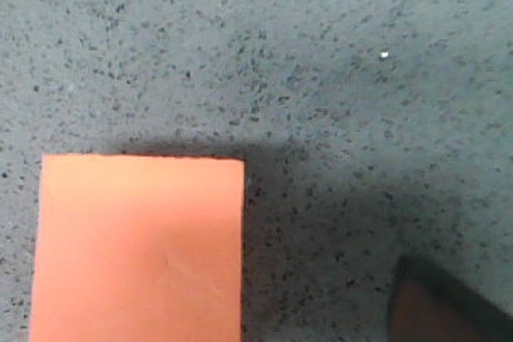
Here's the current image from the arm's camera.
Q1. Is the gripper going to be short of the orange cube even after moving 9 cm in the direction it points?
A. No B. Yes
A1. A

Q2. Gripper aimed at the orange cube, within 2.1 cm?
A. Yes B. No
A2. B

